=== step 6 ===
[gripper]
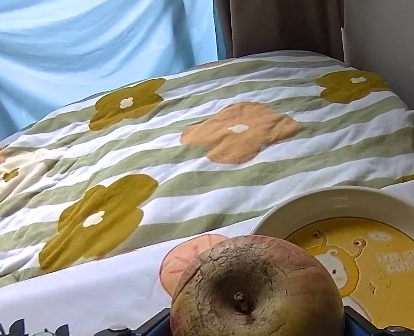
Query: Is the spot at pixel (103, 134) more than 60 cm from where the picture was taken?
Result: yep
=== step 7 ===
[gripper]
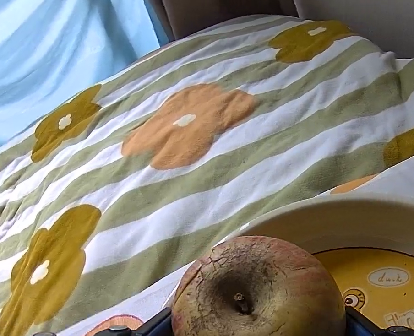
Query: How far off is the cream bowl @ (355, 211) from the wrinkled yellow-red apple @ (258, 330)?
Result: 9.8 cm
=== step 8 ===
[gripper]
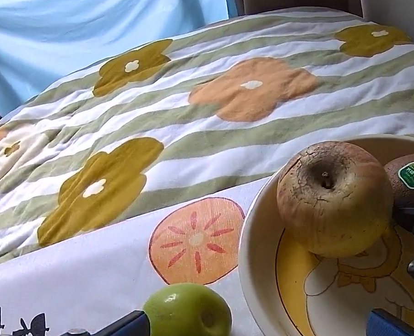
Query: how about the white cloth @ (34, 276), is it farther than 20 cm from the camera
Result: yep
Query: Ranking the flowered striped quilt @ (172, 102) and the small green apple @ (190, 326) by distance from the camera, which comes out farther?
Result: the flowered striped quilt
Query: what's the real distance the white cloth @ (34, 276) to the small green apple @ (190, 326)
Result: 20.0 cm
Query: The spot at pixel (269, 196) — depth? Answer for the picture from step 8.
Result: 23.0 cm
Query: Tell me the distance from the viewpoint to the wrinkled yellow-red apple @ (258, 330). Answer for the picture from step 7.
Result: 10.2 cm
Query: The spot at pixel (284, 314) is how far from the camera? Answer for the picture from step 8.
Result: 18.4 cm
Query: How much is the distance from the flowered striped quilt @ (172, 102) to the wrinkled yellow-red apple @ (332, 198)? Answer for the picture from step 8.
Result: 68.1 cm
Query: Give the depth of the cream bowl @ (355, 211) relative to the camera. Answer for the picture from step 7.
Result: 17.0 cm
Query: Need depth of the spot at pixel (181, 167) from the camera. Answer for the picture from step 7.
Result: 61.4 cm
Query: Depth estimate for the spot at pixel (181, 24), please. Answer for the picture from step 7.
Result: 123.9 cm
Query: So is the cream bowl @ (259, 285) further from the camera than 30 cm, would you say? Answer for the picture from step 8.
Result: nope
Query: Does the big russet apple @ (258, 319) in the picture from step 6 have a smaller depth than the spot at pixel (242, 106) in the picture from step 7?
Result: yep
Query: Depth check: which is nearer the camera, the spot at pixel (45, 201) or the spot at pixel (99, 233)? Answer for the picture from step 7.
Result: the spot at pixel (99, 233)
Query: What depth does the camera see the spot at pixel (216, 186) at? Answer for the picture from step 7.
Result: 55.0 cm
